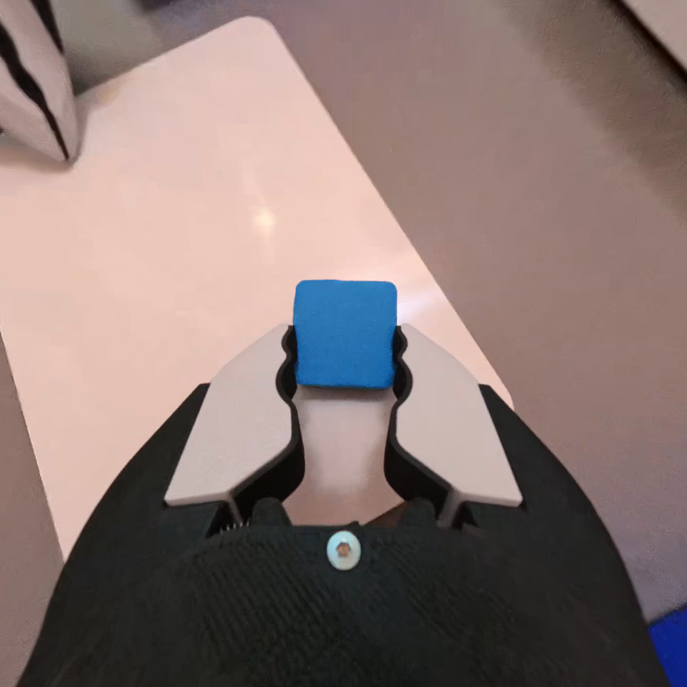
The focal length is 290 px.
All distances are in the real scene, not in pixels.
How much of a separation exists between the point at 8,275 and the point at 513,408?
0.959ft

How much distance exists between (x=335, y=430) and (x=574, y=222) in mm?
170

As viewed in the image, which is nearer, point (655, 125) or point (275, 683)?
point (275, 683)

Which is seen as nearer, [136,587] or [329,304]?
[136,587]

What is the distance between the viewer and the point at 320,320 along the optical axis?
0.136 m

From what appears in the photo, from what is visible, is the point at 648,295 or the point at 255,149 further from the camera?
the point at 255,149

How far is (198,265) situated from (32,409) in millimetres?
116

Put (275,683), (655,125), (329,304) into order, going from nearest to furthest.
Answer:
(275,683) → (329,304) → (655,125)

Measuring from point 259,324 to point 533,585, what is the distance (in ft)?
0.473

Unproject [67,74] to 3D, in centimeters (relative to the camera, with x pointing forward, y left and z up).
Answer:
(20.4, 19.1, 18.6)

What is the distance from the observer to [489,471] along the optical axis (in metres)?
0.066

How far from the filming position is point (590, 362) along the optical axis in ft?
0.471

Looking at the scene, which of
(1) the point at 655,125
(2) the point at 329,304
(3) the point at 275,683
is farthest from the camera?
(1) the point at 655,125

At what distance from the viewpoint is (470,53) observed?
0.187 metres

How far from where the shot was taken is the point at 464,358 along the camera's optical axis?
0.148 m

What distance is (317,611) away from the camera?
4.3cm

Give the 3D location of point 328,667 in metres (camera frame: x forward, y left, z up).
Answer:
(0.038, 0.002, -0.042)

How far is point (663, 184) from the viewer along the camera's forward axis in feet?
0.526

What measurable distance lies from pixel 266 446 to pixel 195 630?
0.035 meters

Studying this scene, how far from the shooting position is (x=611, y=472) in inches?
5.23

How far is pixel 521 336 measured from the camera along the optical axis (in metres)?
0.149

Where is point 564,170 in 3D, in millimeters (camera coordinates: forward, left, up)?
(166, -125, 97)

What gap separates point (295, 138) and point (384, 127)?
0.181 ft
